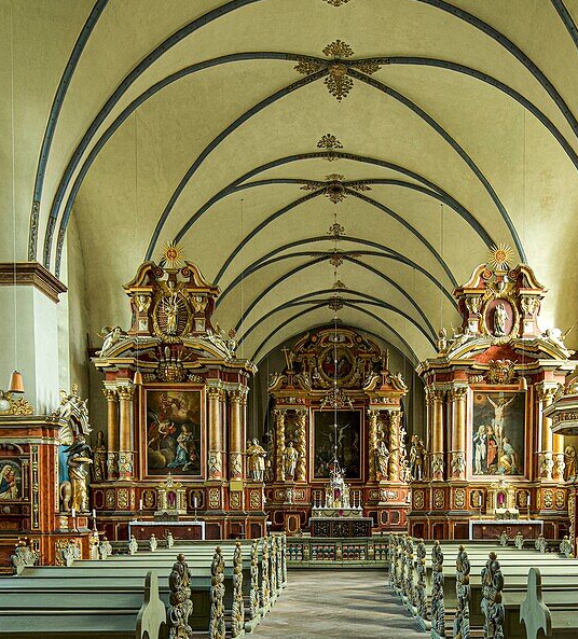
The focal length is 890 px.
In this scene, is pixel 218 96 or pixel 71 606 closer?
pixel 71 606

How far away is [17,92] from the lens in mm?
14507

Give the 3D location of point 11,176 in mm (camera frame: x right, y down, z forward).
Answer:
(-4599, -2381, 15117)

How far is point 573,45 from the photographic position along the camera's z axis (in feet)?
44.8

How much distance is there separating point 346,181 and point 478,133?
5509mm

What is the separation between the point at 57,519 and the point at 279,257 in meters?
14.4

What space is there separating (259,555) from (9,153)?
25.3 feet

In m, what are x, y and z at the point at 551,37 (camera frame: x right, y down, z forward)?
(4.18, -4.49, 13.97)

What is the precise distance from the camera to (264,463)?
3222 centimetres

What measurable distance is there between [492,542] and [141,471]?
972cm

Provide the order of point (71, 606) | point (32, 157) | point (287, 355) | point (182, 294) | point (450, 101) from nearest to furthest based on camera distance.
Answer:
point (71, 606) → point (32, 157) → point (450, 101) → point (182, 294) → point (287, 355)

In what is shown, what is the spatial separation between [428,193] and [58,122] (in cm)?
1072

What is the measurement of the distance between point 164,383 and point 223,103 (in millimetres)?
7698

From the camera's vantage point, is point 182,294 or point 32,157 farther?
point 182,294

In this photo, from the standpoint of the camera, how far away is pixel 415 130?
20.3 metres

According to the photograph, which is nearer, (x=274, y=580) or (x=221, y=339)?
(x=274, y=580)

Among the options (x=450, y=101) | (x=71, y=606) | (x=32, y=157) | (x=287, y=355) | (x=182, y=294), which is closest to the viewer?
(x=71, y=606)

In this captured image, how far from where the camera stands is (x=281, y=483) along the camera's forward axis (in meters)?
33.0

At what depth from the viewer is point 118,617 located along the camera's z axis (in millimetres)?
5340

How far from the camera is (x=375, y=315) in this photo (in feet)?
116

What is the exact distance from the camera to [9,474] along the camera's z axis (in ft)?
49.6

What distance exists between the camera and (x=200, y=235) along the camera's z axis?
2456cm

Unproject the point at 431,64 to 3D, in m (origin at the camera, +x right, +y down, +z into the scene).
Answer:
(2.75, -4.91, 17.02)
